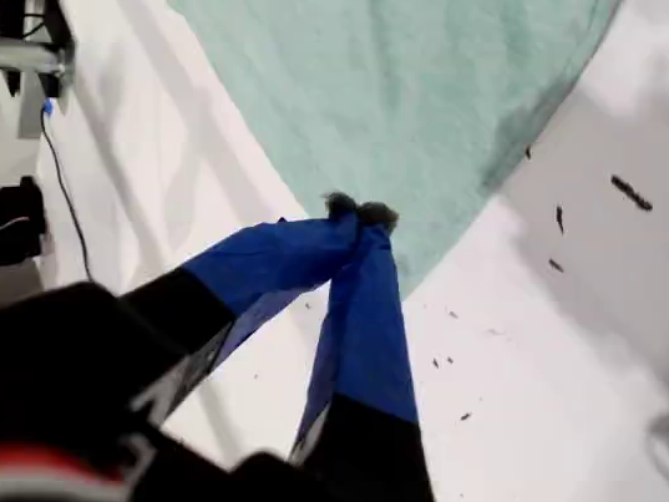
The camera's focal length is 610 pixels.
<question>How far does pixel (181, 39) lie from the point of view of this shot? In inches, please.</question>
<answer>15.6 in</answer>
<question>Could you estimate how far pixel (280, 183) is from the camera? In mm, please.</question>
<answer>337 mm</answer>
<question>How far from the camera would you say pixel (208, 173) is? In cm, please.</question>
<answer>39.6 cm</answer>
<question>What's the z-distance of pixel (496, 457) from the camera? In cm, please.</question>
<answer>24.8 cm</answer>
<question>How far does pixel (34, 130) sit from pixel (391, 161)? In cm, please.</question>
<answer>58.2 cm</answer>
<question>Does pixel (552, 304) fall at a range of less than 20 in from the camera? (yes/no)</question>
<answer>yes</answer>
